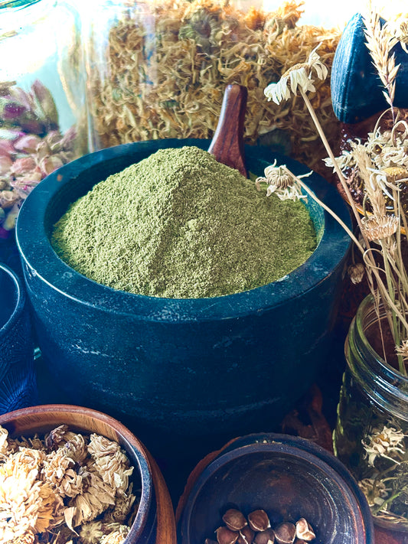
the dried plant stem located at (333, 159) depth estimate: 0.31 m.
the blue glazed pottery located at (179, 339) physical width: 0.14 m.
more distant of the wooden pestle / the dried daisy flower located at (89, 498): The wooden pestle.
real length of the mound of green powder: 0.12 m.
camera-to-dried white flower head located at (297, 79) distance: 0.30 m.
